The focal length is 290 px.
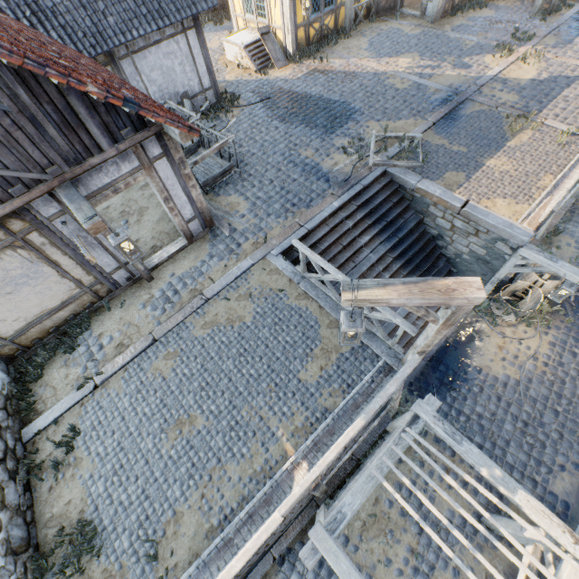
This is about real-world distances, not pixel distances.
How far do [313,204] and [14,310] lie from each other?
7231 millimetres

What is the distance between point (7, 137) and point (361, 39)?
1506 cm

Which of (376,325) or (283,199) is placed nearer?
(376,325)

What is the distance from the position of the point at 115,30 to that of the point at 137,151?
5.17 m

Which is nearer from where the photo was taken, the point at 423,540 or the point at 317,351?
the point at 317,351

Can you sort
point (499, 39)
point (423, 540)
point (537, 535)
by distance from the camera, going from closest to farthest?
point (537, 535) < point (423, 540) < point (499, 39)

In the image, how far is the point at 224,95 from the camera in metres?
11.9

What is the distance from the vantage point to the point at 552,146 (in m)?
8.52

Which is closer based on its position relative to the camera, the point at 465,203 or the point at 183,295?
the point at 183,295

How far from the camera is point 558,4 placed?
13031 mm

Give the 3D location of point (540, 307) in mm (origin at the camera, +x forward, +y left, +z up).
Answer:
(9203, -7981, -561)

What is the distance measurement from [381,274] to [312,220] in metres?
2.60

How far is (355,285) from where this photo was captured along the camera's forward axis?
10.8 feet

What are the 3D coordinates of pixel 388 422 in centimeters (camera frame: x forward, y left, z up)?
(780, -267, -360)

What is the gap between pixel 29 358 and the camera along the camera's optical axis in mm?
6582

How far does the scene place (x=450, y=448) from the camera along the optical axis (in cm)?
770

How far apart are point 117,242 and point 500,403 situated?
33.4ft

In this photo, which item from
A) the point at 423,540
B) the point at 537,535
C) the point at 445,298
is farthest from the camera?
the point at 423,540

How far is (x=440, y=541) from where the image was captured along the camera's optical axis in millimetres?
4488

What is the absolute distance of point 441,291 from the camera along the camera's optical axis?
3139 mm

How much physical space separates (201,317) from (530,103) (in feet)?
41.0

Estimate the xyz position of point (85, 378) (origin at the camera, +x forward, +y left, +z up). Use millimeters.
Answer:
(6020, 4242, -1853)

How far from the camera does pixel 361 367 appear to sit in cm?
576
